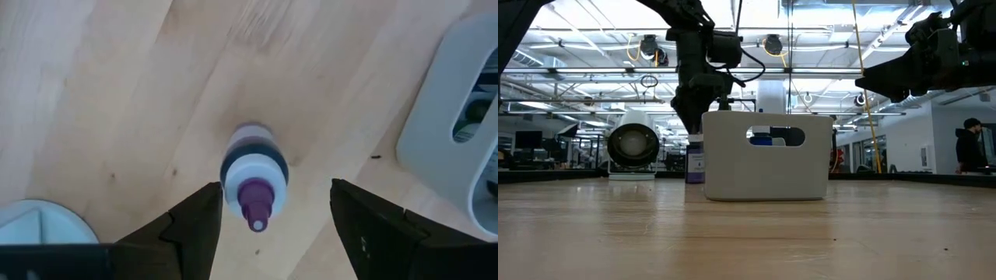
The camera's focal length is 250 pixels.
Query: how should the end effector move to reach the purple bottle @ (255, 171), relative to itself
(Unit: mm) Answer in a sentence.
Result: Expressed in the hand's own frame, the displacement to the purple bottle @ (255, 171) is 8 millimetres to the left, 12 millimetres up and 10 millimetres back.
